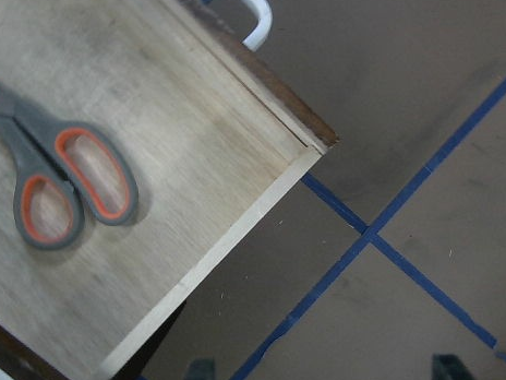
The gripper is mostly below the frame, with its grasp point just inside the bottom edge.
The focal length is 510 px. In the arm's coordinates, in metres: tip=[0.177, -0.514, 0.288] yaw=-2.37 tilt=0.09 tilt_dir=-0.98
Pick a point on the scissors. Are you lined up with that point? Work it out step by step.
Scissors: at (62, 157)
Spot straight below the gripper: (296, 253)
Offset right in the image ~ -0.147 m
Offset up in the image ~ 0.081 m
Image right, in the arm's axes = (cos(yaw), sin(yaw)) = (cos(-2.37), sin(-2.37)) = (-0.717, -0.697)
Image up, in the arm's axes = (-sin(yaw), cos(yaw)) = (0.697, -0.717)
Move = offset right * image right + offset up * image up = -0.147 * (-0.717, -0.697) + 0.081 * (0.697, -0.717) = (0.162, 0.044) m
Goal = tip + move = (0.177, -0.514) + (0.162, 0.044) = (0.339, -0.470) m
Length of the move = sqrt(0.162**2 + 0.044**2) = 0.168 m
Lined up (within 0.02 m)? 0.168 >= 0.02, so no
